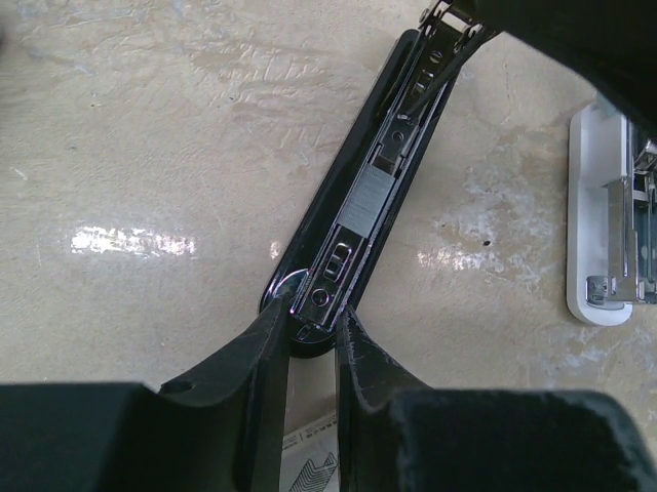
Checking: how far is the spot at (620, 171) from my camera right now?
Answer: 167 millimetres
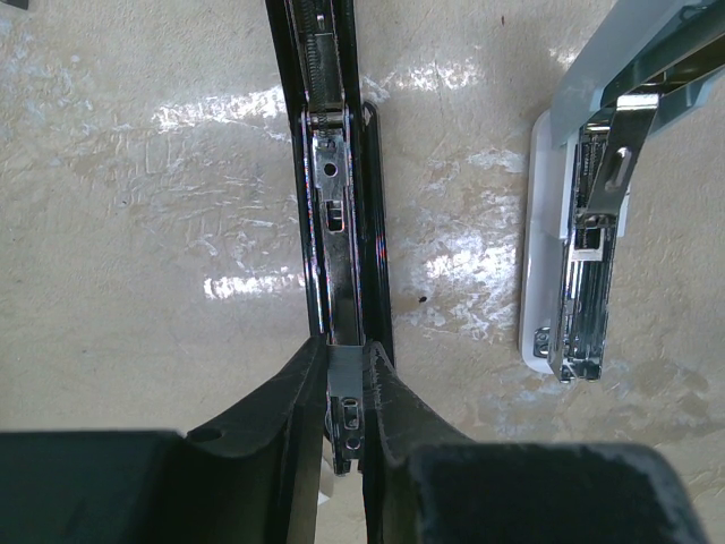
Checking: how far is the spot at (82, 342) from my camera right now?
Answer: 202 millimetres
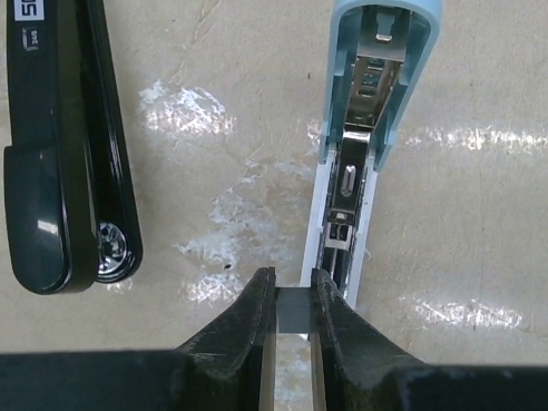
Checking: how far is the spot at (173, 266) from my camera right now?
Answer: 239 millimetres
